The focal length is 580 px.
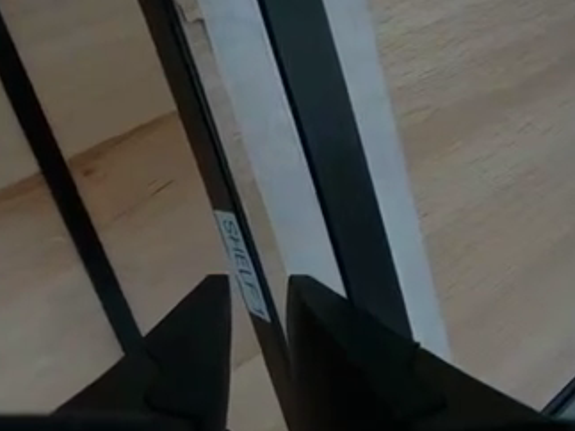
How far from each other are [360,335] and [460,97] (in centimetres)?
33.6

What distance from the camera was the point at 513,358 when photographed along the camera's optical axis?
462mm

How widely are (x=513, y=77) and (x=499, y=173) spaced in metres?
0.07

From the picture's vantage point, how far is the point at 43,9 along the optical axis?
0.23 m

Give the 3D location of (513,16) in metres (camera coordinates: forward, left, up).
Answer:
(0.408, -0.150, 0.134)

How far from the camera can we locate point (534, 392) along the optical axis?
488 mm

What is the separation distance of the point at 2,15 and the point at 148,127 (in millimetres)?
79

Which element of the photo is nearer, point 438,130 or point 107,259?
point 107,259

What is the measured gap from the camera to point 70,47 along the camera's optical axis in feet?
0.78

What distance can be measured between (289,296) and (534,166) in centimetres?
38.9

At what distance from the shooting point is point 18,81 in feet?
0.74

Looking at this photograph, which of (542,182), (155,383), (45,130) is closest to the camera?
(155,383)

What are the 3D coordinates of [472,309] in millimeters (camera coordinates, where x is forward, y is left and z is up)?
(423, -127, -65)

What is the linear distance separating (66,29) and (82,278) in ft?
0.36

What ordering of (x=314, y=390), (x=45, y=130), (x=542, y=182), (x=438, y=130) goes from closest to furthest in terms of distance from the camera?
1. (x=314, y=390)
2. (x=45, y=130)
3. (x=438, y=130)
4. (x=542, y=182)

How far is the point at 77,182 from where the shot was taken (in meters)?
0.25

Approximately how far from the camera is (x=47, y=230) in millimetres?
243

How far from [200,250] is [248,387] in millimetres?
81

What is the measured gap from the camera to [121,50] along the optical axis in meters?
0.25

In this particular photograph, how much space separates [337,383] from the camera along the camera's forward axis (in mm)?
77

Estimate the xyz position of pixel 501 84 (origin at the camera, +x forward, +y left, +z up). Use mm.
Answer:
(409, -142, 89)

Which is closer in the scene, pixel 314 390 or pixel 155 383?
pixel 155 383
